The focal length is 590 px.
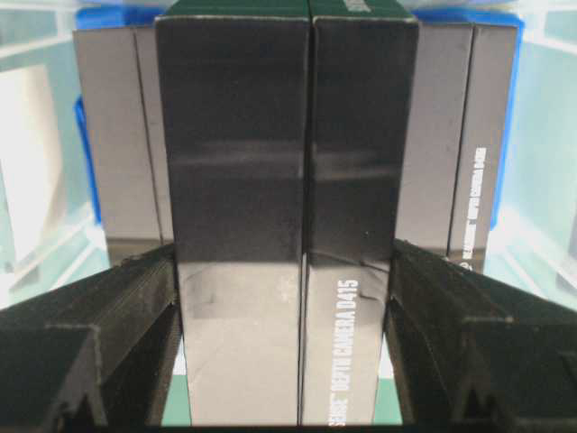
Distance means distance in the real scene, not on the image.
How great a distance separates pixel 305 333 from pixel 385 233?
36 millimetres

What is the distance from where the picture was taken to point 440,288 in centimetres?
10.5

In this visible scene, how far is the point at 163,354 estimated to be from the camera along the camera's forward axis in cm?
12.6

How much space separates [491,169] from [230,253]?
0.664 ft

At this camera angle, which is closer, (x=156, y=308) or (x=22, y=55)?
(x=156, y=308)

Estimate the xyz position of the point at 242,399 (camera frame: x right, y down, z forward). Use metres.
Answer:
(-0.012, 0.049, 0.164)

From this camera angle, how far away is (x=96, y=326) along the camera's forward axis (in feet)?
0.298

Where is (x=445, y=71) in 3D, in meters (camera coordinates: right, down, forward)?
(0.077, -0.073, 0.280)

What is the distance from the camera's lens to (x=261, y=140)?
12.5cm

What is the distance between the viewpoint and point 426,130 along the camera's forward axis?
292 mm

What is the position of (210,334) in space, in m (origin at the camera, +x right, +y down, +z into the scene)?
(-0.019, 0.028, 0.151)

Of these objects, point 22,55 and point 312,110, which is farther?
point 22,55

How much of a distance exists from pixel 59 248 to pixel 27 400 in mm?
291

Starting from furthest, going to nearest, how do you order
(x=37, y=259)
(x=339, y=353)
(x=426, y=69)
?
(x=37, y=259), (x=426, y=69), (x=339, y=353)

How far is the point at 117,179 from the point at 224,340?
0.583 ft

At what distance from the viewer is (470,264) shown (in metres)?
0.320

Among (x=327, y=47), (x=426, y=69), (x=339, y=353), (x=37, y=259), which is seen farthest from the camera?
(x=37, y=259)

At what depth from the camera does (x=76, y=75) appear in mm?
370

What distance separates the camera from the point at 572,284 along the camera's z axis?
1.041 ft

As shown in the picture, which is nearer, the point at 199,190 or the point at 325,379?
the point at 199,190

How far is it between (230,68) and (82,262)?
11.92 inches

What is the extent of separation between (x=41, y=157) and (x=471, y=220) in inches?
9.33

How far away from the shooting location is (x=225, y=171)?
0.129 metres
